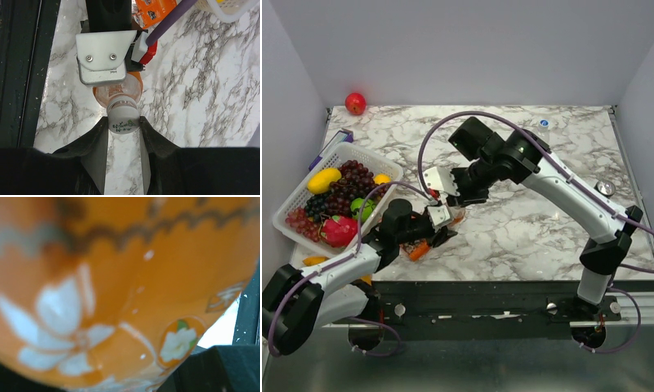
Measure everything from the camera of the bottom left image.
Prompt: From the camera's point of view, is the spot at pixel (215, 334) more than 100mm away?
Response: Yes.

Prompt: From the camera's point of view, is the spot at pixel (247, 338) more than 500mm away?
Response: No.

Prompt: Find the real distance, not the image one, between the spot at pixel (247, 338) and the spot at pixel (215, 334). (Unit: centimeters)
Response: Approximately 4.8cm.

